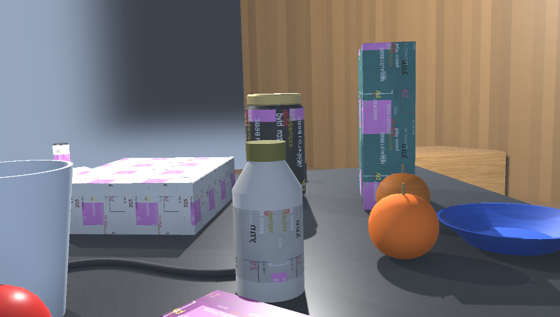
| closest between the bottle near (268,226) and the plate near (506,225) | The bottle. |
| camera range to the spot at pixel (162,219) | 57.1 centimetres. |
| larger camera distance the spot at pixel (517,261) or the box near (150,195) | The box near (150,195). |
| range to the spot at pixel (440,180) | 85.0 centimetres. |
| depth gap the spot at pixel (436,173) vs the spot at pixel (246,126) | 19.3 centimetres. |
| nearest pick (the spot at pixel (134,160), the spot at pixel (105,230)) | The spot at pixel (105,230). |
